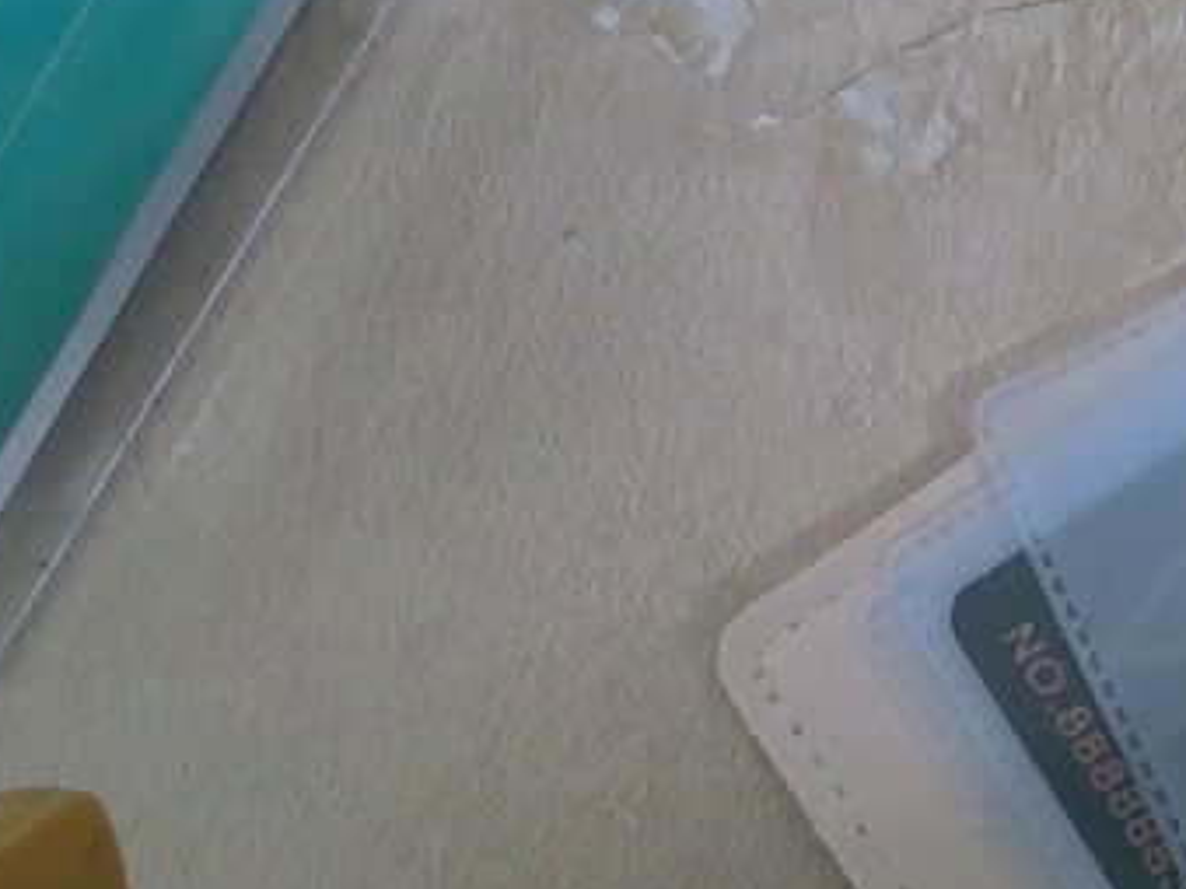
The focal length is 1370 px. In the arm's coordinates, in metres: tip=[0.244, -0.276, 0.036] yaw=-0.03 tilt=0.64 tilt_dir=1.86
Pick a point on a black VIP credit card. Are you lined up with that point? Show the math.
Black VIP credit card: pixel (1002, 621)
Going straight down, the gripper lands at: (840, 782)
Gap right in the picture ~ 0.015 m
Gap up in the picture ~ 0.014 m
Picture right, in the arm's axes = (cos(yaw), sin(yaw)) = (cos(-0.03), sin(-0.03)) = (1.000, -0.030)
Picture up, in the arm's axes = (-sin(yaw), cos(yaw)) = (0.030, 1.000)
Move = gap right * picture right + gap up * picture up = 0.015 * (1.000, -0.030) + 0.014 * (0.030, 1.000) = (0.015, 0.014) m
Target = tip + move = (0.244, -0.276) + (0.015, 0.014) = (0.259, -0.262) m
Length of the move = sqrt(0.015**2 + 0.014**2) = 0.021 m
Lined up (within 0.02 m)? 0.021 >= 0.02, so no
